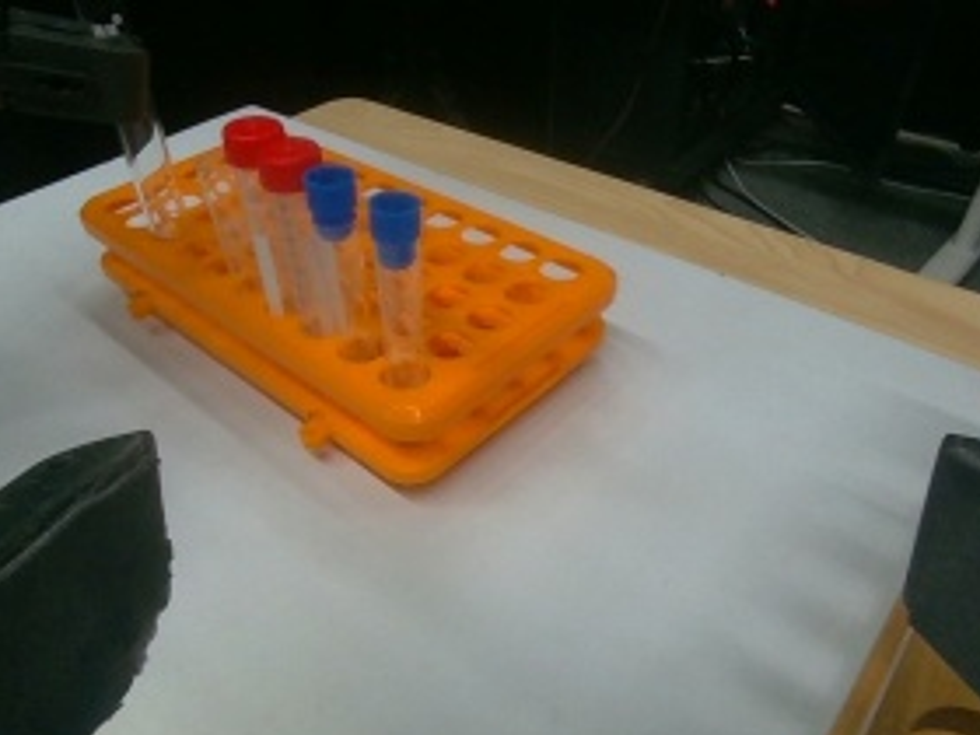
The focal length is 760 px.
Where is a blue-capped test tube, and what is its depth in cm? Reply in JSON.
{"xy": [393, 208], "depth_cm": 22.6}
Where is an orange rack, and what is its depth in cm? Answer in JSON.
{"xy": [516, 299], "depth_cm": 31.0}
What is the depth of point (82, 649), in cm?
6.9
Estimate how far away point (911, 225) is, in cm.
161.6
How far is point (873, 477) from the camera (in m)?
0.28
